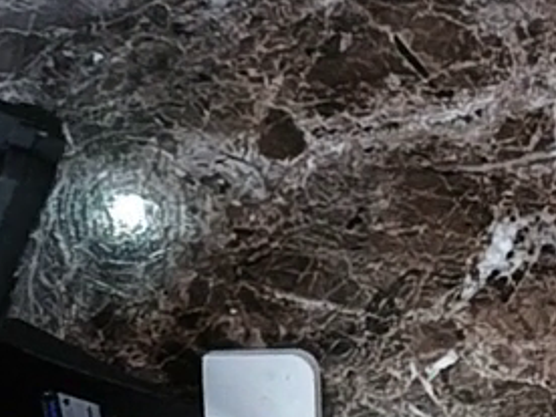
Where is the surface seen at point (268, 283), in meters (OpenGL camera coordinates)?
(-0.003, -0.024, -0.224)

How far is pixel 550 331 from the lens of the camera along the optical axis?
194 millimetres

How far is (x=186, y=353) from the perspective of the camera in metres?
0.233

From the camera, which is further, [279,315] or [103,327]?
[103,327]

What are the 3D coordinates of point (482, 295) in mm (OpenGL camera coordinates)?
(62, -25, -201)

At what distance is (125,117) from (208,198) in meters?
0.045

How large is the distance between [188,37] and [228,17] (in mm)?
16

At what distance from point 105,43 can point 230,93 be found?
0.056 meters

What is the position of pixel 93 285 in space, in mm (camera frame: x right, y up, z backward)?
(-67, -28, -246)

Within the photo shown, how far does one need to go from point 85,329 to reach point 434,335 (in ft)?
0.415

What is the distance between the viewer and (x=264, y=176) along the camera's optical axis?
0.225 meters

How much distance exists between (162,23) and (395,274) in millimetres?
120

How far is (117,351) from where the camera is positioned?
0.792ft

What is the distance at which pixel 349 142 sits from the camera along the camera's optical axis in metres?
0.217

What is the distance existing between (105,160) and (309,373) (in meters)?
0.106

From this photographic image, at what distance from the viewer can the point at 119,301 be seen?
0.795 feet

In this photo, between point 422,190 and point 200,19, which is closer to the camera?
point 422,190

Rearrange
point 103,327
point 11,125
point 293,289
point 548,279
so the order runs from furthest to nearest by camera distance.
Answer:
point 103,327 > point 293,289 > point 548,279 > point 11,125

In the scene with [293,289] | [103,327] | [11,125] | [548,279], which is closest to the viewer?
[11,125]

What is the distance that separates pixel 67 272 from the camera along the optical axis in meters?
0.250

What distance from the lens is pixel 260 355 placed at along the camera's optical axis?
214 millimetres

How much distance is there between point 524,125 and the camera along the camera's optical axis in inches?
7.82

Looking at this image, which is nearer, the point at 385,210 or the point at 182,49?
the point at 385,210
